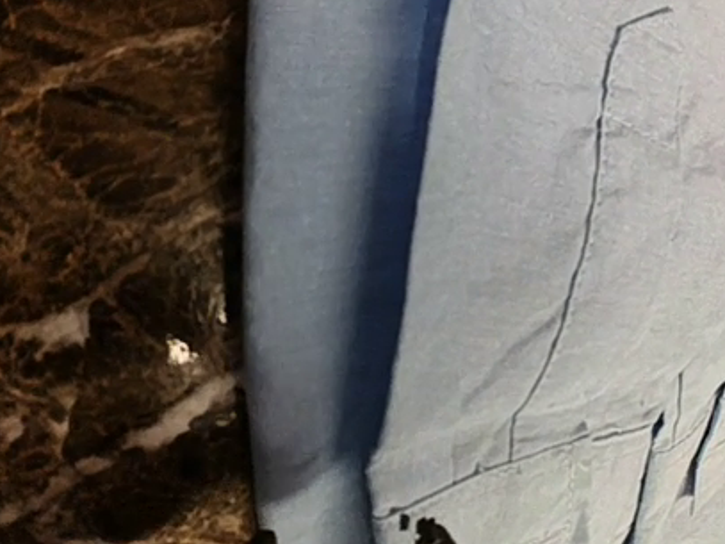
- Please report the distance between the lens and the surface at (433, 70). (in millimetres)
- 95 mm.
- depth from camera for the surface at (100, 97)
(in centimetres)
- 8 cm.
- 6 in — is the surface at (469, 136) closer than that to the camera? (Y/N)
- Y.
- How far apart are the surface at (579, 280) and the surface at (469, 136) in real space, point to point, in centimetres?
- 5 cm.
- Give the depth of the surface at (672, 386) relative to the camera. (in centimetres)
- 17 cm.
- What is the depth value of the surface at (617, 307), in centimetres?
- 14 cm.
